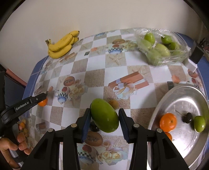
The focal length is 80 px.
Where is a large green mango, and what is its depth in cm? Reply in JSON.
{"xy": [104, 117], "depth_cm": 10.5}
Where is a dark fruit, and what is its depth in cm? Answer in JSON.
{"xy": [94, 127], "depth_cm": 16.3}
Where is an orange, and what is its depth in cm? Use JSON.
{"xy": [42, 102], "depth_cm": 17.0}
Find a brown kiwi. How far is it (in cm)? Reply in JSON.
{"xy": [114, 102], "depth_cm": 17.1}
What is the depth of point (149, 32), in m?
0.188
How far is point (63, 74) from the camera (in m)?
0.294
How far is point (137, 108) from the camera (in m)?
0.170
